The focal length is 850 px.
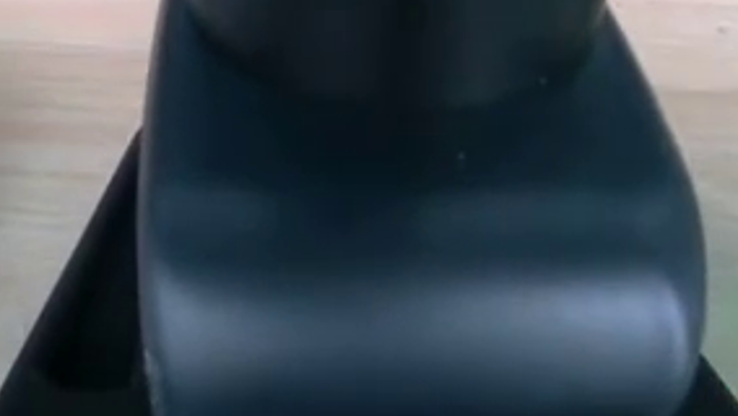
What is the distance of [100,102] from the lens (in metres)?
0.312

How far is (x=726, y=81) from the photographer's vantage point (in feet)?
1.167

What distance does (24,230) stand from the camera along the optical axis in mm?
261

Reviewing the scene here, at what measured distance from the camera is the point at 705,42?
1.230 ft

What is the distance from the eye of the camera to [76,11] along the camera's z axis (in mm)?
354

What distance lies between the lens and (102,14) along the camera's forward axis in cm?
35.4

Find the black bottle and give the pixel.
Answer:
(417,219)

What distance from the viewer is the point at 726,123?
1.104 ft
